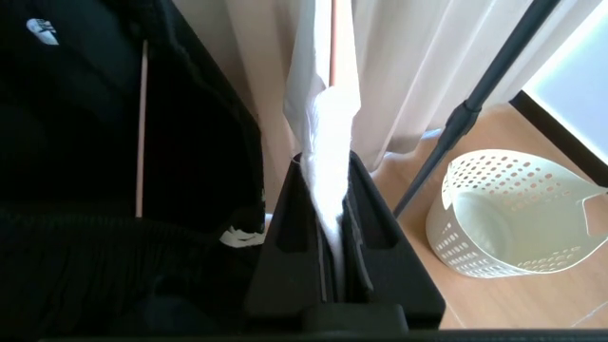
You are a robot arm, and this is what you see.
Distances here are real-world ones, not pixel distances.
Going straight from the spot at (423, 140) to the spot at (482, 144) covers 0.25 metres.
The range from the camera to the spot at (383, 93) is 0.85 metres.
When the spot at (504, 288) and the spot at (576, 162) are compared by distance to the camera, the closer is the spot at (504, 288).
Seen from the camera, the spot at (482, 144) lies at a depth of 1.32 metres.
When the spot at (474, 146) and the spot at (462, 277) are compared by camera distance, the farther is the spot at (474, 146).
In this image, the depth of the spot at (423, 140) is roughly 1.35 metres.
